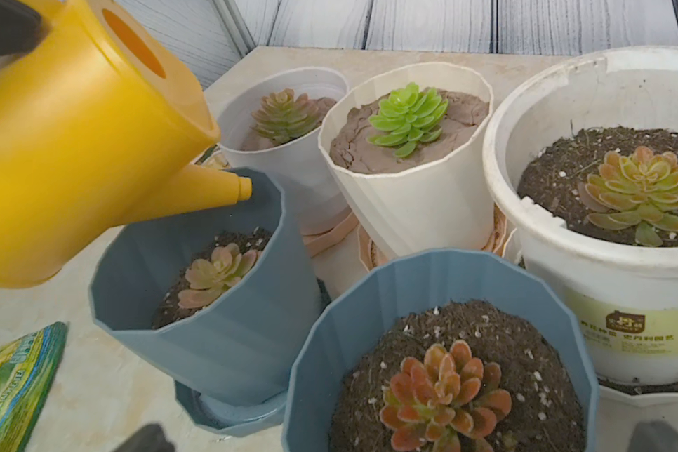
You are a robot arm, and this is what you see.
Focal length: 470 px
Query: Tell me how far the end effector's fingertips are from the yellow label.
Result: Approx. 7.8 in
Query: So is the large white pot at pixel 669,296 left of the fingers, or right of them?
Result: Right
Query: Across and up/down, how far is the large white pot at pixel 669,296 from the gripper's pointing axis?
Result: Right by 4.8 in / down by 2.5 in
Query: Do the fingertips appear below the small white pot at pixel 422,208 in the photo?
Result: Yes
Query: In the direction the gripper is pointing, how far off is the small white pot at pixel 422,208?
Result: Approx. 8.2 in
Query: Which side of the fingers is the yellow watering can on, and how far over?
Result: Left by 6.2 in
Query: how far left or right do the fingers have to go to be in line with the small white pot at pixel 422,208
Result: Right by 0.4 in
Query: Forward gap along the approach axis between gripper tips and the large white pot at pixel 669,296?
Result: Approx. 4.3 in
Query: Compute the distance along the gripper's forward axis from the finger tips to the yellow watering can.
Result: Approx. 5.0 in
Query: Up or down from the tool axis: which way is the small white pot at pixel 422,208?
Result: Down
